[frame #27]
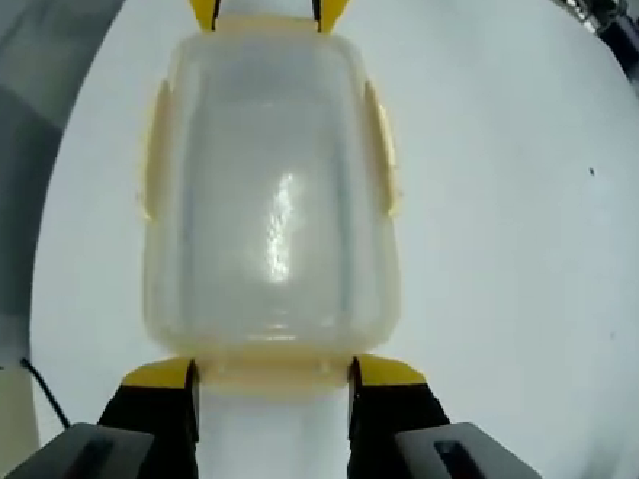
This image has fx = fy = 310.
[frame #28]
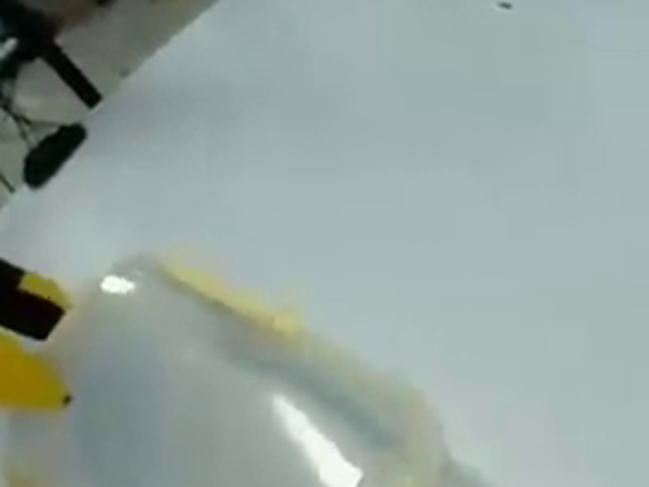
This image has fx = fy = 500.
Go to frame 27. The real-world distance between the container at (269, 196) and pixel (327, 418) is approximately 150 millimetres.
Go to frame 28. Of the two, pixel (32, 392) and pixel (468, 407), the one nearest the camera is pixel (32, 392).
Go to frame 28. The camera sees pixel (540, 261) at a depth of 225 millimetres.
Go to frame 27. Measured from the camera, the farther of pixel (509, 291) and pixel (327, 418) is pixel (509, 291).
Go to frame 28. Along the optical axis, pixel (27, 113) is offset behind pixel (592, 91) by 628 millimetres.
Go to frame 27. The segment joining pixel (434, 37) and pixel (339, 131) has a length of 215 millimetres.
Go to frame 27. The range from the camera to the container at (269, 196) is 171 millimetres.
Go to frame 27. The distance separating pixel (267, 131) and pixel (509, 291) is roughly 228 millimetres.
